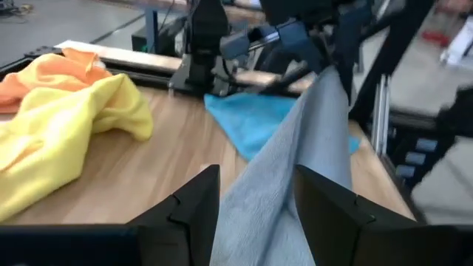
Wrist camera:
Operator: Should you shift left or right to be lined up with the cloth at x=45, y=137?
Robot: Left
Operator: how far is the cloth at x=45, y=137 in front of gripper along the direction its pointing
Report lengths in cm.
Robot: 19.1cm
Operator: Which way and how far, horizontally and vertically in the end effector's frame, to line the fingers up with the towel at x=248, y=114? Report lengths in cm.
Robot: Right by 0.9cm, then down by 6.6cm
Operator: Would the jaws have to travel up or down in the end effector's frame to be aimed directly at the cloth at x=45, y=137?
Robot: Down
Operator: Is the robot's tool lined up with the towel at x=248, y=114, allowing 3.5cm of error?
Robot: No
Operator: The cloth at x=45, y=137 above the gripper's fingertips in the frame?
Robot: Yes
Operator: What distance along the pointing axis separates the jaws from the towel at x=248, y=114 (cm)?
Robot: 35.9cm
